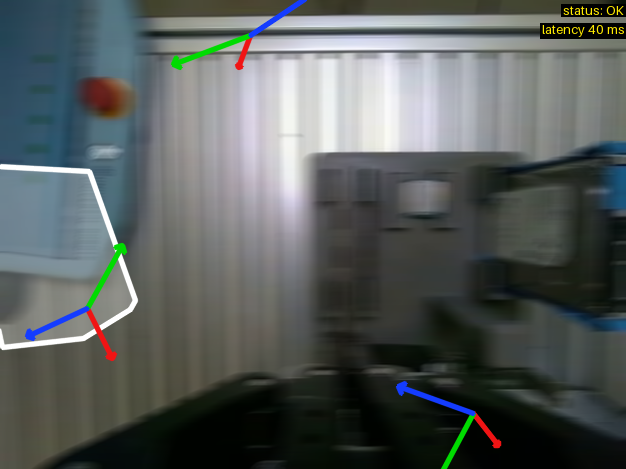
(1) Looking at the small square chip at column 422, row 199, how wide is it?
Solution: 3.2 cm
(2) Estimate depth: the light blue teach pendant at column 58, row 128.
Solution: 35.8 cm
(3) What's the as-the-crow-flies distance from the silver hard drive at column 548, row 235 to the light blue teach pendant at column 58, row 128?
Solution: 43.1 cm
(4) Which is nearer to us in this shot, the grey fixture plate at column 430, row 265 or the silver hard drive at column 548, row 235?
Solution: the silver hard drive
